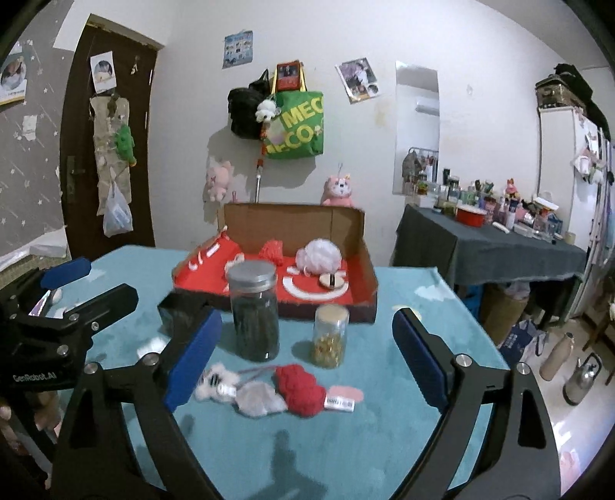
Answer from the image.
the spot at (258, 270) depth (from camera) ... 26.1 cm
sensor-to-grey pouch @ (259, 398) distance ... 20.7 cm
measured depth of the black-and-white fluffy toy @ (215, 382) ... 22.6 cm
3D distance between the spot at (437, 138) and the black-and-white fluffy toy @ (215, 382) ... 156.8 cm
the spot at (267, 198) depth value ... 144.1 cm
